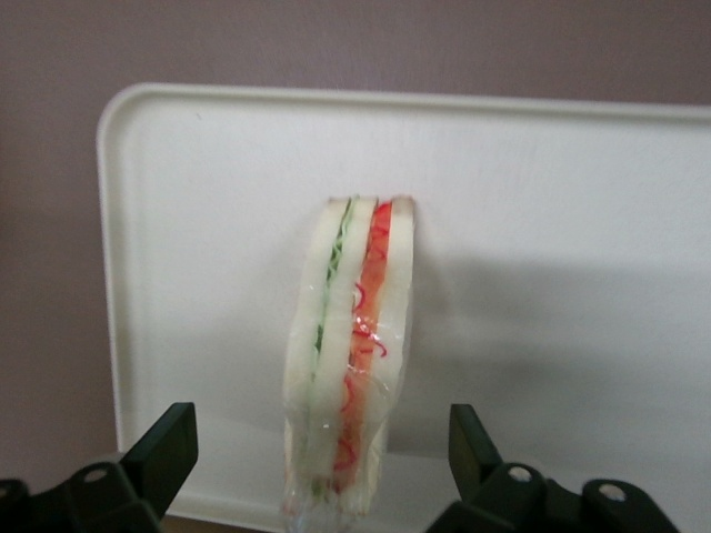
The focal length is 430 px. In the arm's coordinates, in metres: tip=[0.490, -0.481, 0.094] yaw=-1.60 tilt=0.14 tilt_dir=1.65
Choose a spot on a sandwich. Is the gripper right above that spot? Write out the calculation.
Sandwich: at (349, 356)
Where the gripper would land: (326, 410)
Offset right in the image ≈ 0.008 m
Offset up in the image ≈ 0.020 m
Image right, in the arm's axes = (cos(yaw), sin(yaw)) = (cos(-1.60), sin(-1.60)) = (-0.029, -1.000)
Image up, in the arm's axes = (-sin(yaw), cos(yaw)) = (1.000, -0.029)
Move = offset right * image right + offset up * image up = 0.008 * (-0.029, -1.000) + 0.020 * (1.000, -0.029) = (0.020, -0.009) m
Goal = tip + move = (0.490, -0.481) + (0.020, -0.009) = (0.510, -0.490) m
Length of the move = sqrt(0.020^2 + (-0.009)^2) = 0.022 m
Lined up (within 0.02 m)? 0.022 >= 0.02, so no
